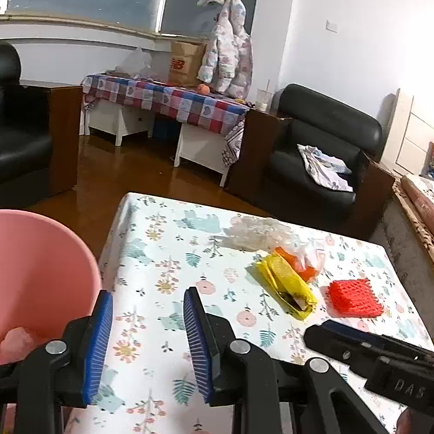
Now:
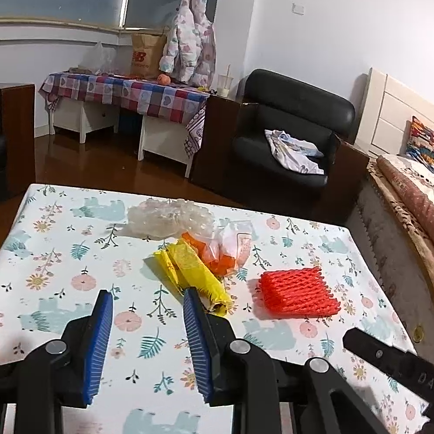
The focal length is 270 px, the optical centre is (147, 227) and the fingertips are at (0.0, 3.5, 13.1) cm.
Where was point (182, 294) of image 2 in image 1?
[280, 297]
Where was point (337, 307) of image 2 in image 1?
[381, 310]
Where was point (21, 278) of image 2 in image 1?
[151, 283]
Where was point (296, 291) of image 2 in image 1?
[355, 296]
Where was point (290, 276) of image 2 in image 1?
[350, 284]
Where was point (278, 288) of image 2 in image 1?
[344, 293]
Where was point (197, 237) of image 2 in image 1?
[288, 251]
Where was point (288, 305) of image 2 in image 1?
[351, 307]
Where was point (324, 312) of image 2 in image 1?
[374, 313]
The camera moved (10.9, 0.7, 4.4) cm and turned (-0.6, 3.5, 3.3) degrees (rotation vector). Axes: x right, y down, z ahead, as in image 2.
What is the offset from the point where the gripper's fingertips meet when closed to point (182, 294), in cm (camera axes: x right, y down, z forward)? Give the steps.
Same point in image 1: (280, 297)
Lens distortion: too large to triangulate
Depth: about 25.0 cm
Right of the camera: about 3.3 cm
Down from the camera: about 6.4 cm
From the fingertips = (right, down, depth) - fingertips = (3.3, 6.4, 25.0) - (0.0, 3.5, 13.1) = (3.3, 2.9, 11.9) cm
Between the fingers? no
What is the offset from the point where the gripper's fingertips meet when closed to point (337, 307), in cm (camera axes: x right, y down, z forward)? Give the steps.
Same point in image 1: (381, 310)
Lens distortion: too large to triangulate
Depth: about 23.5 cm
Right of the camera: about 21.0 cm
Down from the camera: about 8.8 cm
From the fingertips = (right, down, depth) - fingertips = (21.0, 8.8, 23.5) - (0.0, 3.5, 13.1) = (21.0, 5.3, 10.4) cm
Between the fingers? no
